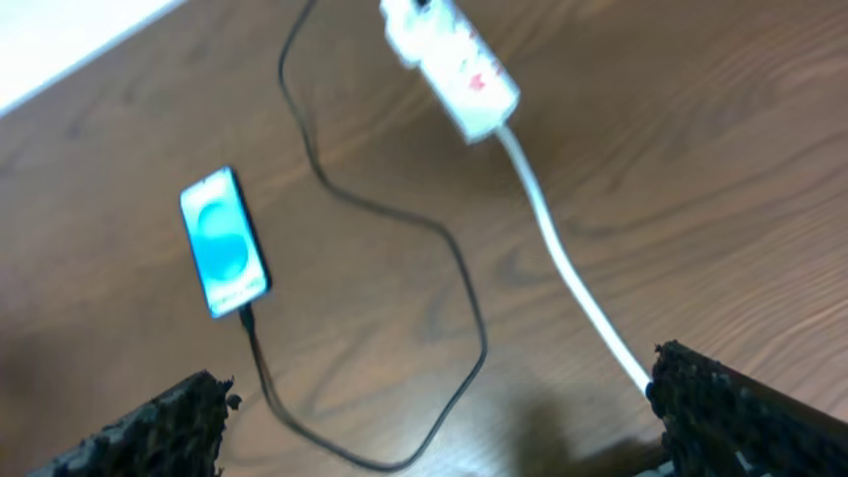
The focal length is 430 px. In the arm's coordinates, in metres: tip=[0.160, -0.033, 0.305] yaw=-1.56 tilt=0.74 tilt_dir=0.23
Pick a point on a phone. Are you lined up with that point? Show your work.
Phone: pixel (221, 237)
Going straight down, the gripper lands at: (488, 372)
Gap right in the picture ~ -0.287 m
Gap up in the picture ~ 0.139 m
Picture right, in the arm's axes = (cos(yaw), sin(yaw)) = (cos(-1.56), sin(-1.56)) = (0.011, -1.000)
Picture up, in the arm's axes = (-sin(yaw), cos(yaw)) = (1.000, 0.011)
Move = gap right * picture right + gap up * picture up = -0.287 * (0.011, -1.000) + 0.139 * (1.000, 0.011) = (0.136, 0.289) m
Target = tip + move = (0.160, -0.033) + (0.136, 0.289) = (0.296, 0.256) m
Distance to move = sqrt(0.136**2 + 0.289**2) = 0.319 m
Lined up (within 0.02 m)? 0.319 >= 0.02, so no
